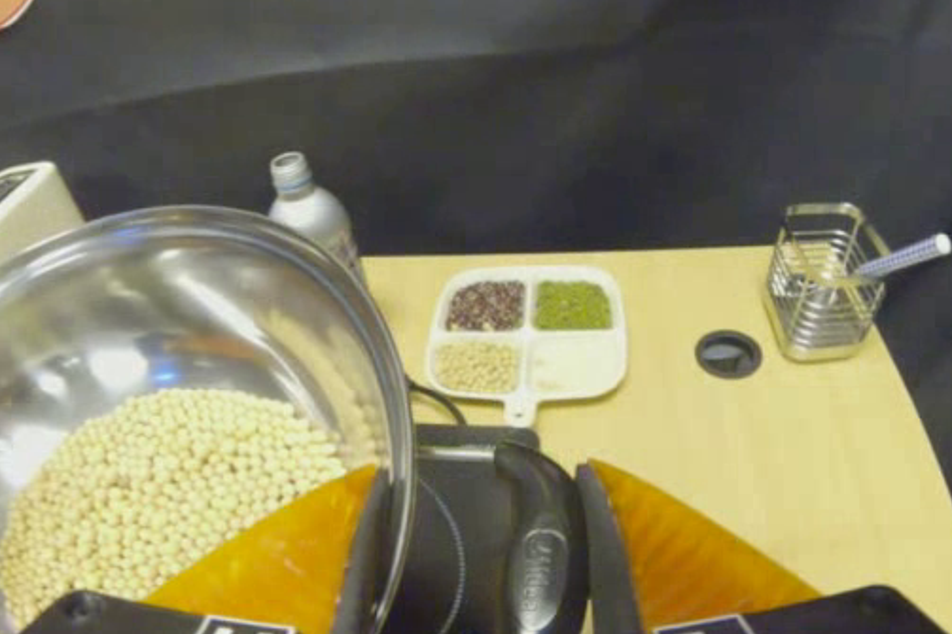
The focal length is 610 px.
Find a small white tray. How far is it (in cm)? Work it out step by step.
Pixel: (570, 360)
Edge pixels: (426, 346), (625, 346)
Apparent span = 625 - 426 = 199 px
Physical span ~ 16.2 cm
Distance = focal length * physical span / apparent span = 610 * 16.2 / 199 = 49.7 cm
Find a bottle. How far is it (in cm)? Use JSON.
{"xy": [309, 209], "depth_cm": 43.4}
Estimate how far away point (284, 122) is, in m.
0.69
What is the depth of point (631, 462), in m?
0.38
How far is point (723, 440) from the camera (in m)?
0.38
